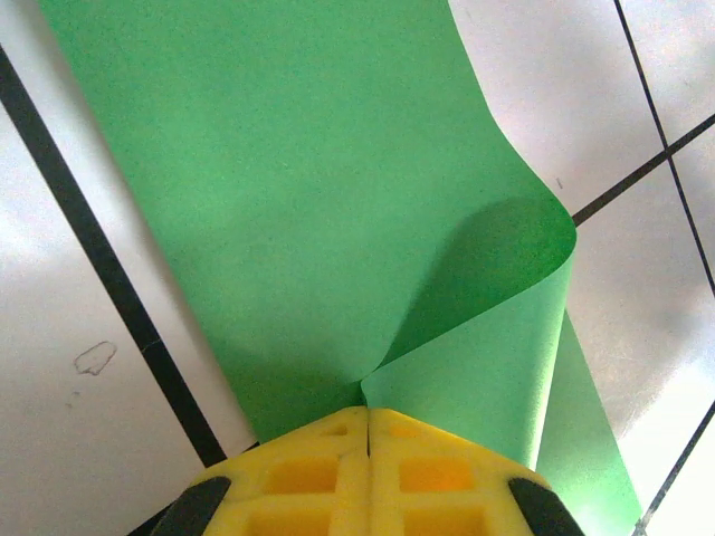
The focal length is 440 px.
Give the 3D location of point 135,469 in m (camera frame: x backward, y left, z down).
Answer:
(-0.074, 0.037, 0.034)

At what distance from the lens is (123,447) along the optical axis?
0.241 feet

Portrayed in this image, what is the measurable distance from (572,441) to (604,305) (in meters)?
0.046

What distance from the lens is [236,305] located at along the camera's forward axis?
0.278ft

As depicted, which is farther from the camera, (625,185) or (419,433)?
(625,185)

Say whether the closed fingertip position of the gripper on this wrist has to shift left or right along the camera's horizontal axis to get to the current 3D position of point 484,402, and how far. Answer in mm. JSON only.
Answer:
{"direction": "right", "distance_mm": 29}

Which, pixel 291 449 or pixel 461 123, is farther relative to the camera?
pixel 461 123

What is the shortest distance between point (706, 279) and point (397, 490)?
0.191 m

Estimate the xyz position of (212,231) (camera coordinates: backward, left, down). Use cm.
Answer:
(-8.4, 2.7, -0.7)

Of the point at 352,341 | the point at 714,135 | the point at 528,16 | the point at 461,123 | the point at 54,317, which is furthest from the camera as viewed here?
the point at 714,135

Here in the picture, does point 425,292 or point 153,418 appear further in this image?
point 425,292

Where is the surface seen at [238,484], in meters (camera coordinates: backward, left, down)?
(-0.063, 0.017, 0.031)

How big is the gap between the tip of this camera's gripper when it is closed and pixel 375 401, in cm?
0.7

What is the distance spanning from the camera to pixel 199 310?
0.267 feet

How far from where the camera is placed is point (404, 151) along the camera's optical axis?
0.109 meters

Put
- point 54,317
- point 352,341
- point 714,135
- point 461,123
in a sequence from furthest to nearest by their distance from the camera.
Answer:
point 714,135
point 461,123
point 352,341
point 54,317

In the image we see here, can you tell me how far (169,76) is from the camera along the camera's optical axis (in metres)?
0.082

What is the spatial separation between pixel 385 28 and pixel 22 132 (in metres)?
0.082

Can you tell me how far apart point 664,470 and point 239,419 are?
15.5cm

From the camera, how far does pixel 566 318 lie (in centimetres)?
13.4

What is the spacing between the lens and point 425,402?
99mm

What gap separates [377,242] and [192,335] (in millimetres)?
44

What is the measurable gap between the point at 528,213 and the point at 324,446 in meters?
0.091

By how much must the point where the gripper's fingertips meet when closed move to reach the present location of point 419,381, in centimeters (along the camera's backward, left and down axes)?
(-0.5, -1.3, -0.9)

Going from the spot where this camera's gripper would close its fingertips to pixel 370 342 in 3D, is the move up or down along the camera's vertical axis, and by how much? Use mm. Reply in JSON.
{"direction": "up", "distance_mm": 18}

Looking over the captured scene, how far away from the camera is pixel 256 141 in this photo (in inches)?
3.54

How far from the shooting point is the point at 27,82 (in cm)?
7.1
